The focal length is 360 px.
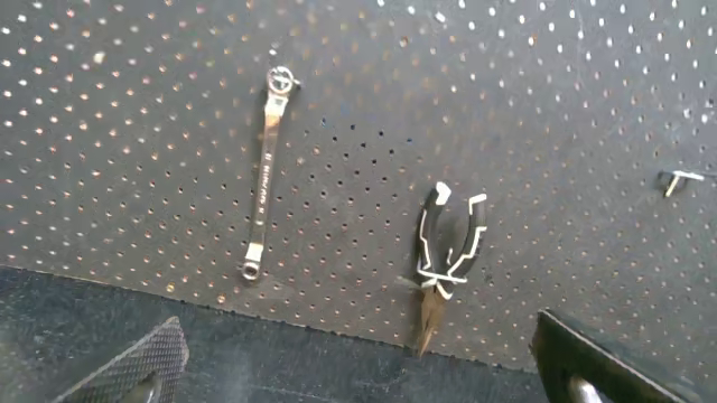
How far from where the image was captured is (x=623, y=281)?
357mm

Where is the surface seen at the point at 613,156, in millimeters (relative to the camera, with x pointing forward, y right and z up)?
(321, 234, 42)

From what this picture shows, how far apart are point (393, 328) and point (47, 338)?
0.308 m

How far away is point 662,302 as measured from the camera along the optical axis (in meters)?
0.365

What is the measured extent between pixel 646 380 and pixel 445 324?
328 millimetres

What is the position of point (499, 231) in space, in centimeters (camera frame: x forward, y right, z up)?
(34.3, 14.0, -2.7)

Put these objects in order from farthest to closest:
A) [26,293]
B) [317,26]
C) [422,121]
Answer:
[26,293] → [422,121] → [317,26]

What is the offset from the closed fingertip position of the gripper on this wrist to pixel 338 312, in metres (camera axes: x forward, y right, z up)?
(0.276, -0.012, -0.077)

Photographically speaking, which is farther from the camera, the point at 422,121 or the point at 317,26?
the point at 422,121

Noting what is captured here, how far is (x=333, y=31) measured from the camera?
0.972 ft

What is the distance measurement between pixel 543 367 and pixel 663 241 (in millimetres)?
358

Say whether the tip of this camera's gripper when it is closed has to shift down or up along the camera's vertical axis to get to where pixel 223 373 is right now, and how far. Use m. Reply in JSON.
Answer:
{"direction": "down", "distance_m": 0.111}

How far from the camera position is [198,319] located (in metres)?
0.356

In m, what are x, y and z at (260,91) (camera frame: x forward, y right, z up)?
(0.311, -0.077, 0.096)

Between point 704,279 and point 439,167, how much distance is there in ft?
0.956

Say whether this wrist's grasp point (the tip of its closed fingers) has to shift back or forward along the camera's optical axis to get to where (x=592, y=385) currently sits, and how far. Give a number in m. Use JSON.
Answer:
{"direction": "back", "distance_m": 0.026}

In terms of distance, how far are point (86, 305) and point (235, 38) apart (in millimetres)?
282

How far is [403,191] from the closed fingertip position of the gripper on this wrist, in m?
0.247

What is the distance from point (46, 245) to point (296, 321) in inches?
10.13

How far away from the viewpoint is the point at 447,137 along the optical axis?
0.319 meters

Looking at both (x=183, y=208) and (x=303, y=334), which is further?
(x=303, y=334)

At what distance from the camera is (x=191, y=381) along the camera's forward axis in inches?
11.73

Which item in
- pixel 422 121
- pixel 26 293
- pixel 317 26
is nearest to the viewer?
pixel 317 26

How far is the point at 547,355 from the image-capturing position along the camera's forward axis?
0.289ft

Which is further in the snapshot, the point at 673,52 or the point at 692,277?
the point at 692,277

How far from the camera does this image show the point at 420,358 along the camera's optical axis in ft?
1.224

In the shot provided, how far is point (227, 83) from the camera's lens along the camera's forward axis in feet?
1.015
